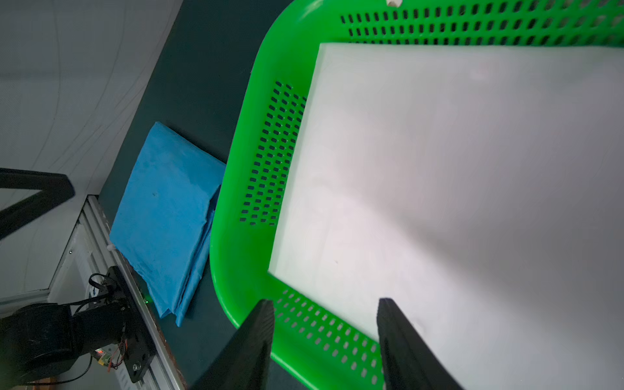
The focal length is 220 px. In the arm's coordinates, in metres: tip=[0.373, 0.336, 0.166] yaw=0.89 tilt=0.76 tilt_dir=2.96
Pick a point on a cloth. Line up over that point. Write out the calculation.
Cloth: at (163, 221)
Spot straight below the gripper: (360, 282)
Error right in the picture ≈ -0.335 m
Error up in the picture ≈ 0.052 m
Picture right, in the arm's axes = (cos(yaw), sin(yaw)) = (cos(0.89), sin(0.89)) = (0.629, 0.777)
Picture up, in the arm's axes = (-sin(yaw), cos(yaw)) = (-0.777, 0.629)
Move = error right · picture right + error up · picture up = -0.335 · (0.629, 0.777) + 0.052 · (-0.777, 0.629) = (-0.251, -0.228) m
Target = tip + move = (0.373, 0.336) + (-0.251, -0.228) = (0.122, 0.108) m
Distance to move = √((-0.251)² + (-0.228)²) = 0.339 m
Already lined up (within 0.02 m)? 0.339 ≥ 0.02, so no
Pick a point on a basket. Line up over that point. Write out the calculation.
Basket: at (330, 356)
Spot straight below the gripper: (360, 282)
Error right in the picture ≈ -0.020 m
Error up in the picture ≈ -0.046 m
Picture right, in the arm's axes = (cos(yaw), sin(yaw)) = (cos(0.89), sin(0.89)) = (0.629, 0.777)
Picture up, in the arm's axes = (-sin(yaw), cos(yaw)) = (-0.777, 0.629)
Move = error right · picture right + error up · picture up = -0.020 · (0.629, 0.777) + (-0.046) · (-0.777, 0.629) = (0.023, -0.044) m
Target = tip + move = (0.373, 0.336) + (0.023, -0.044) = (0.396, 0.292) m
Distance to move = √(0.023² + (-0.044)²) = 0.050 m
Already lined up (within 0.02 m)? 0.050 ≥ 0.02, so no
